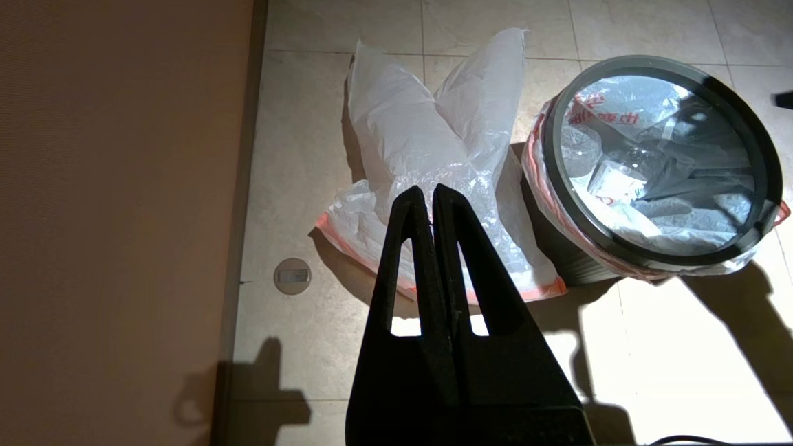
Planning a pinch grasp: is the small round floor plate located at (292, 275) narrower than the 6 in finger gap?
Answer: Yes.
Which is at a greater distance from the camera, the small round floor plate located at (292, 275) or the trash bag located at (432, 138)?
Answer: The small round floor plate.
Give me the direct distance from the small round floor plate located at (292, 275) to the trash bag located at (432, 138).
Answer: 13.2 in.
